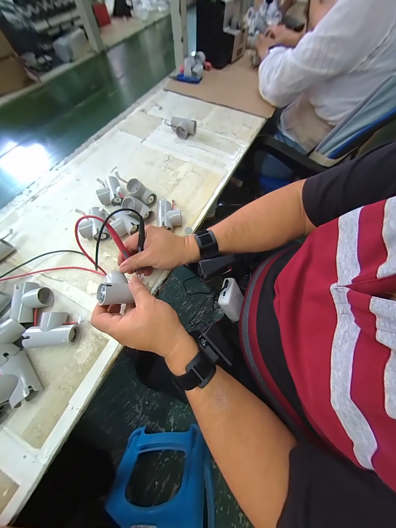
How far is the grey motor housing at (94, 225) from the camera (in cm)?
37.7
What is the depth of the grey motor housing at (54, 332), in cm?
29.6
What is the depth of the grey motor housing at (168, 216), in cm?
39.0
